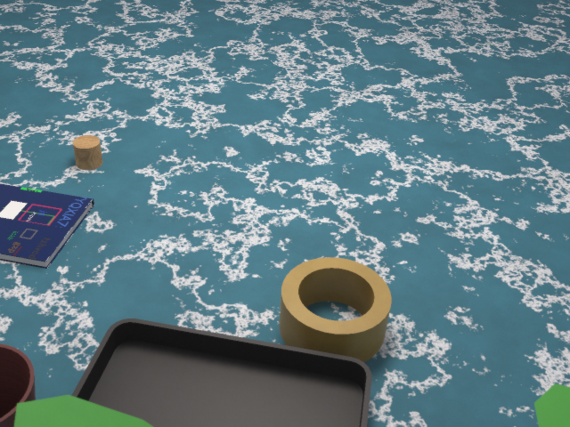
**Question:** Find how much deeper the cylinder at column 87, row 152 is than the surface at column 476, row 278 in this image.
**Answer:** 121 mm.

**Question:** Give an estimate of the distance between the surface at column 210, row 412 and the cylinder at column 87, row 152.
**Answer:** 435 mm.

**Question:** Report the point-to-point distance between the surface at column 164, row 426 and the surface at column 384, row 419.
**Answer:** 197 mm.

**Question:** The surface at column 164, row 426 — depth?
**Answer:** 582 mm.

**Question:** What distance separates the surface at column 210, row 412 from the camera?
**Answer:** 596 mm.

**Question:** Is the surface at column 371, row 248 less than 2000 mm away from where the picture was taken?
**Answer:** Yes.

